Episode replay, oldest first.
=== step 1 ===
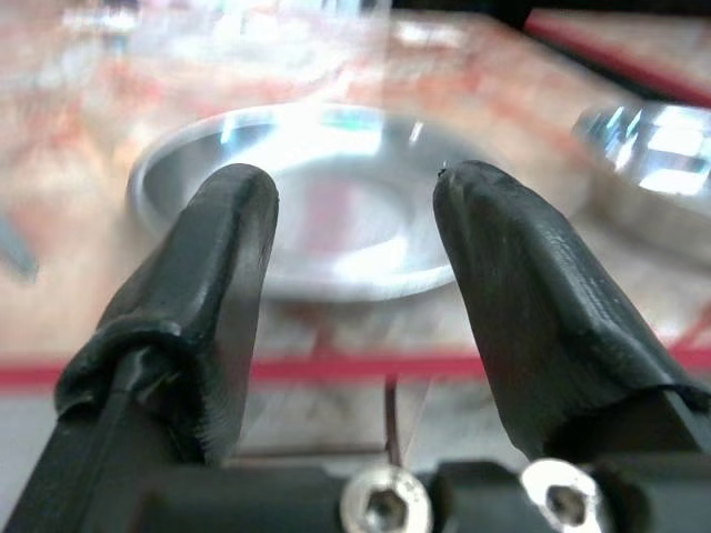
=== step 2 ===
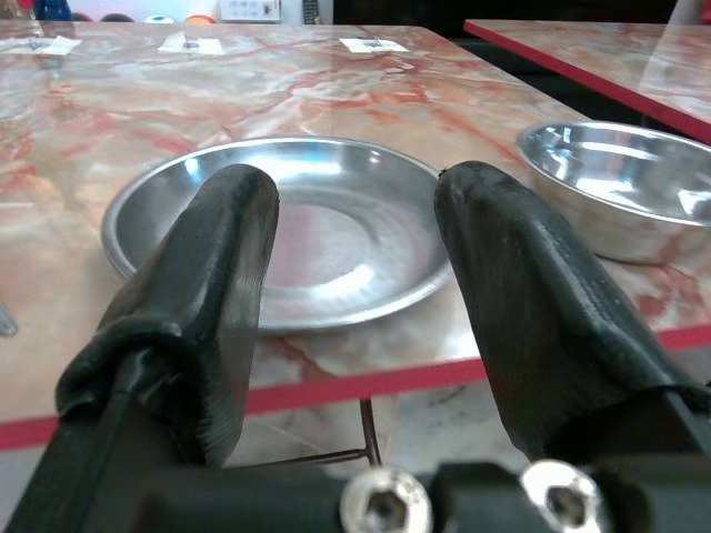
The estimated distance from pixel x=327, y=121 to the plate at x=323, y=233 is 0.206 m.
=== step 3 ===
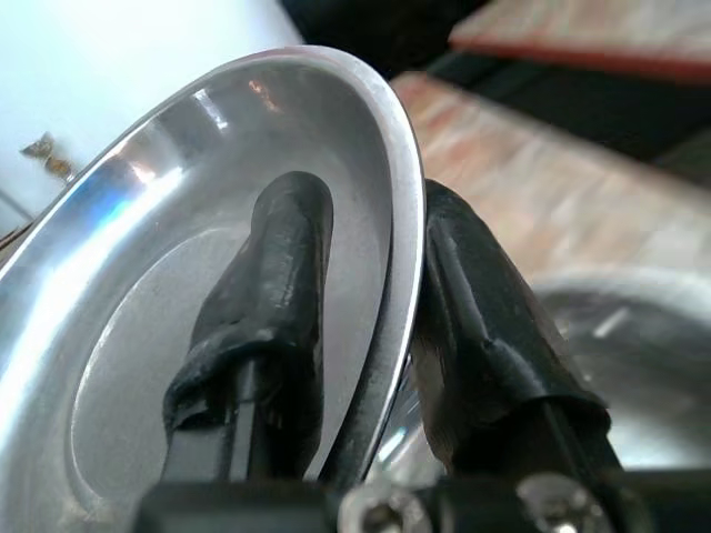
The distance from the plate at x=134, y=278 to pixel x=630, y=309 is 0.201 m.
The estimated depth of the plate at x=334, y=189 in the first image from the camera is 0.270 m.
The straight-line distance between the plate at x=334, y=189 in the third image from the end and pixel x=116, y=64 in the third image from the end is 0.345 m.
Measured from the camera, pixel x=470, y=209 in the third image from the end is 0.081 m away.
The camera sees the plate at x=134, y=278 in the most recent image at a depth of 0.195 m.
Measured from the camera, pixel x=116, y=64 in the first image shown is 0.463 m away.
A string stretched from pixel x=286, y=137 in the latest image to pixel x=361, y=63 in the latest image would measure 0.049 m.
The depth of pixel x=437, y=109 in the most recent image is 0.525 m.
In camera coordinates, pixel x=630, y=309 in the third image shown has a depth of 0.163 m.
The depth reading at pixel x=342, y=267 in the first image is 0.209 m.
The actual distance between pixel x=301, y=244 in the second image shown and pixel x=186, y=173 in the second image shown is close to 0.084 m.
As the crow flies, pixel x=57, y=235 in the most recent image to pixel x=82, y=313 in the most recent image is 0.037 m.
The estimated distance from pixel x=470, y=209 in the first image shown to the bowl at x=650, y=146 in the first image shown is 0.257 m.
